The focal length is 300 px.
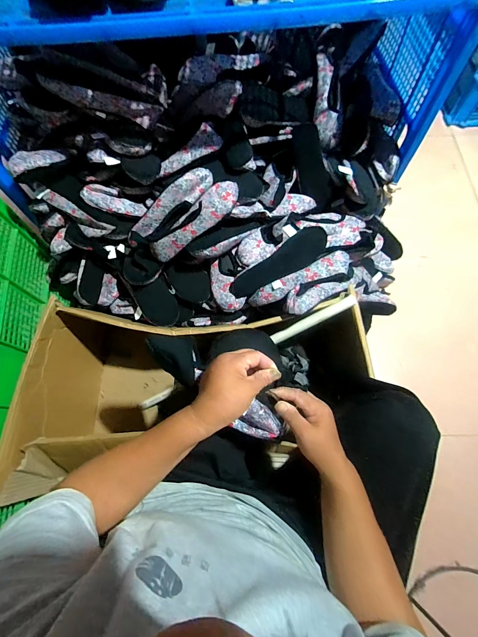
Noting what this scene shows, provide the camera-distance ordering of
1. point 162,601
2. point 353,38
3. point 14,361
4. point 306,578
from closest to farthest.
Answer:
point 162,601 < point 306,578 < point 14,361 < point 353,38

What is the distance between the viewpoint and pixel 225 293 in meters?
0.752

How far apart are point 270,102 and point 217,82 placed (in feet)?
0.451

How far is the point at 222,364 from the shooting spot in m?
0.380

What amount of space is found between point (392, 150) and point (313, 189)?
218mm

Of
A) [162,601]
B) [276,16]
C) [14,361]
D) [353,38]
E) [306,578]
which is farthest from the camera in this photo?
[353,38]

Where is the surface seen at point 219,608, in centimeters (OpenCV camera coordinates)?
(-1.6, 24.0, 24.8)

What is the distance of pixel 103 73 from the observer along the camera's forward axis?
2.329ft

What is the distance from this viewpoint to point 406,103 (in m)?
0.752

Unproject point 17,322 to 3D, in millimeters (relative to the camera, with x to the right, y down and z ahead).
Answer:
(-546, 11, 743)

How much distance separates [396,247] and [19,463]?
1177 mm

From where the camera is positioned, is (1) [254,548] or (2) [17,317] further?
(2) [17,317]

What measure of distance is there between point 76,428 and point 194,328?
1.450 ft

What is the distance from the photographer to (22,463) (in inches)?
24.12

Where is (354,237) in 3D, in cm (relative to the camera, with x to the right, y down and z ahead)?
(29.9, -20.8, 77.6)

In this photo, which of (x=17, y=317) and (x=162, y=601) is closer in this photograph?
(x=162, y=601)

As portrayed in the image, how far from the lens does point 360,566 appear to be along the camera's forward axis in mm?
378

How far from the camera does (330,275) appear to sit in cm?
70.2

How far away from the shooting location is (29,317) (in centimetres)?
78.8

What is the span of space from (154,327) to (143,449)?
37.7cm

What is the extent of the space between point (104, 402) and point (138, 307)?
1.062 feet

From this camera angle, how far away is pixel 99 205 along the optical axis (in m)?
0.726

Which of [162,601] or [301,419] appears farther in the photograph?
[301,419]
